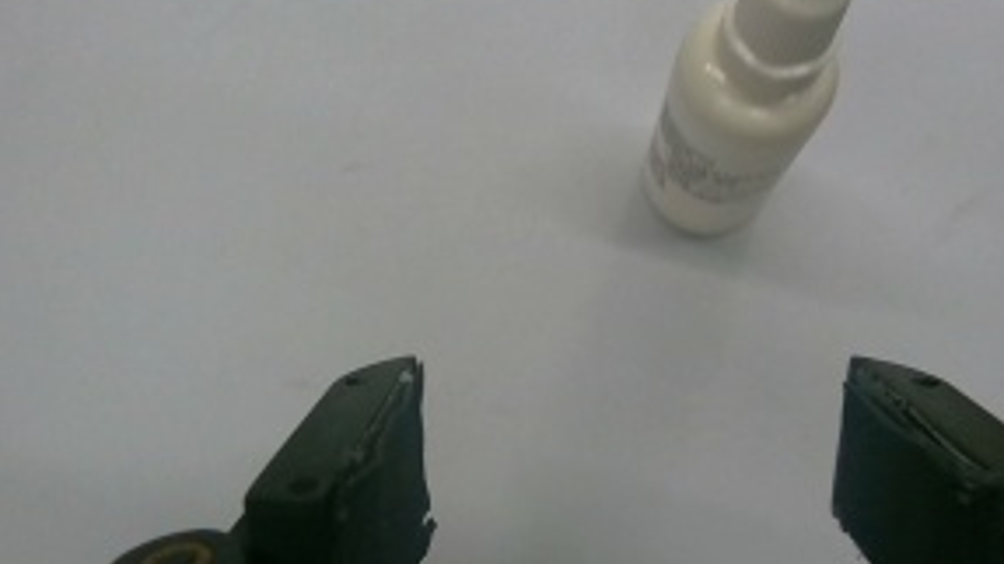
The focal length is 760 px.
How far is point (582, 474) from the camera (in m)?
0.175
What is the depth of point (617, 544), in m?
0.172
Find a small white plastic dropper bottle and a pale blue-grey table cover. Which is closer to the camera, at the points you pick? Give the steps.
Small white plastic dropper bottle: pixel (743, 113), depth ≈ 13.7 cm
Pale blue-grey table cover: pixel (176, 159), depth ≈ 18.5 cm
Depths: 13.7 < 18.5
Answer: small white plastic dropper bottle
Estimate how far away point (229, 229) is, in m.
0.182
